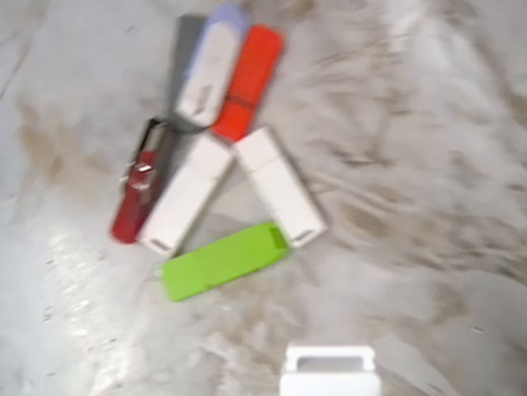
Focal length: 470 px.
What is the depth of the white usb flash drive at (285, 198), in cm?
21.6
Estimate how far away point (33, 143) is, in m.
0.228
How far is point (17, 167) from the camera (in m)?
0.226
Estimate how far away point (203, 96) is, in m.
0.219
